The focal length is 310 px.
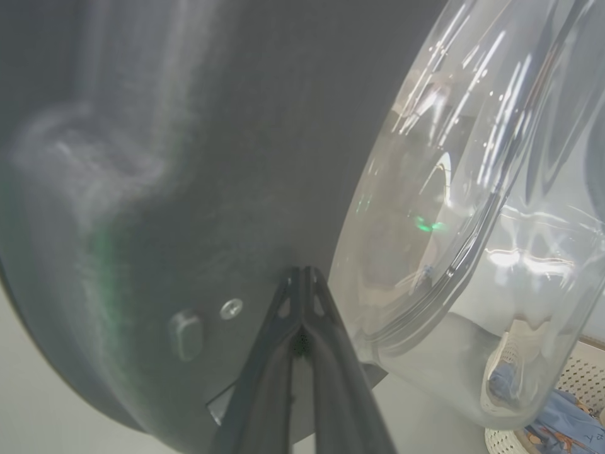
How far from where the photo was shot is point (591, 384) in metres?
0.492

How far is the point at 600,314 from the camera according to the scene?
451 millimetres

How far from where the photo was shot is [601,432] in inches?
15.18

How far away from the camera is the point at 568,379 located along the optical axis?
1.679ft

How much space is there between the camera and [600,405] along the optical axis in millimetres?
484

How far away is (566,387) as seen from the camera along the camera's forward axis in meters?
0.518

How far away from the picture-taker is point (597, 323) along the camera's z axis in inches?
18.21

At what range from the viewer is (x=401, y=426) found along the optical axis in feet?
1.672
